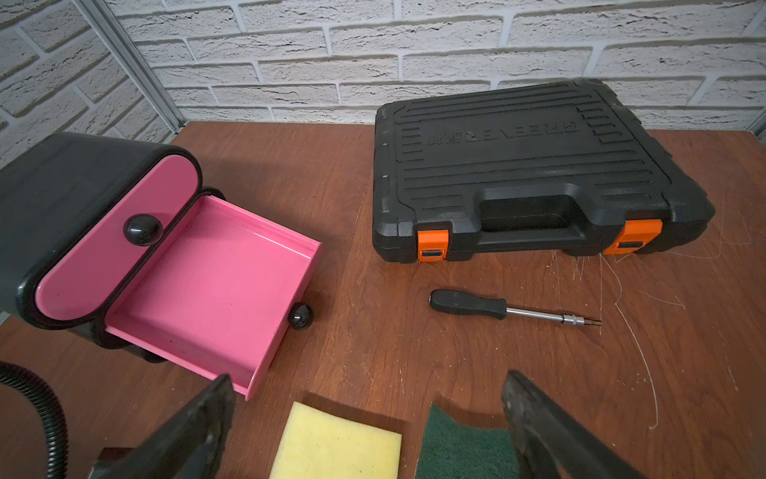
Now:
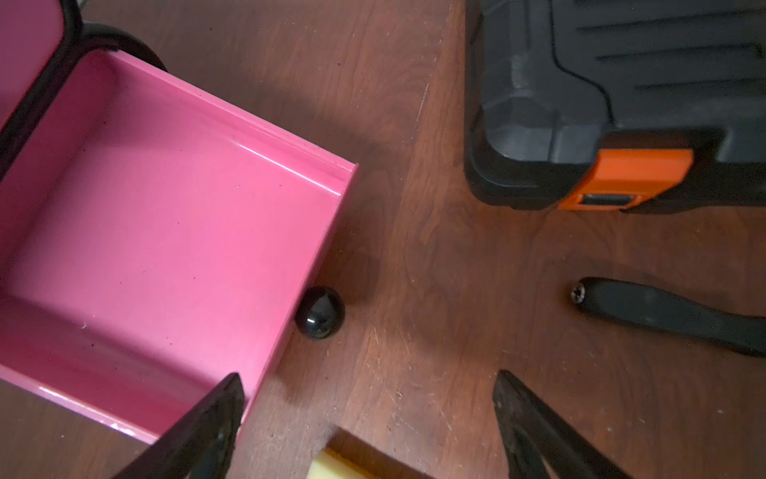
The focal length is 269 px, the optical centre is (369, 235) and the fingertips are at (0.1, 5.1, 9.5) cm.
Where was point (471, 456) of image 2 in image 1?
[384, 393]
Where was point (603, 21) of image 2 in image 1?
[414, 186]
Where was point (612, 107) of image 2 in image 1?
[416, 215]
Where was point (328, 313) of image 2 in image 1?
[306, 314]
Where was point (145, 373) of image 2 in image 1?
[199, 356]
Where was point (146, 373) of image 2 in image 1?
[200, 355]
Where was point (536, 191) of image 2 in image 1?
[400, 250]
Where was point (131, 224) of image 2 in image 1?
[200, 277]
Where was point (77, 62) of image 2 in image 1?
[195, 201]
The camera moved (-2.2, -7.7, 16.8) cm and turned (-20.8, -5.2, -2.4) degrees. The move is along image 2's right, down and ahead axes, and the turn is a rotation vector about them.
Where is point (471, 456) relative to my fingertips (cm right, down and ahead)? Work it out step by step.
In image 1: (384, 393)
Lens distortion: small
Without the rotation = (384, 393) rotated by (20.8, 5.2, 2.4) degrees = (401, 282)
Parallax in y = 282 − 456 = -174 px
Pixels from centre = 282 − 235 = 47 px
Depth = (focal length × move down − pixels from centre × move ahead) / parallax = (269 × (-7.7) − 47 × 16.8) / (-174) = (-2071.3 − 789.6) / (-174) = -2860.9 / (-174) = 16.4 cm
Right of the camera ≈ 6.3 cm
Down from the camera ≈ 12.6 cm
Offset = (right, down, depth) − fingertips = (6.3, 12.6, 16.4) − (0.1, 5.1, 9.5) = (6.2, 7.5, 6.9) cm
Is that point where the fingertips would close? no
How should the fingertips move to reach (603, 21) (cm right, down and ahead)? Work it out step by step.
In image 1: (414, 186)
Lens distortion: small
Without the rotation = (414, 186) rotated by (20.8, 5.2, 2.4) degrees = (453, 73)
Parallax in x = 453 − 603 = -150 px
Pixels from centre = 453 − 369 = 84 px
Depth = (focal length × move right − pixels from centre × move ahead) / parallax = (269 × (-2.2) − 84 × 16.8) / (-150) = (-591.8 − 1411.2) / (-150) = -2003 / (-150) = 13.4 cm
Right of the camera ≈ 11.7 cm
Down from the camera ≈ -10.0 cm
Offset = (right, down, depth) − fingertips = (11.7, -10.0, 13.4) − (0.1, 5.1, 9.5) = (11.6, -15.1, 3.9) cm
Is that point where the fingertips would close? no
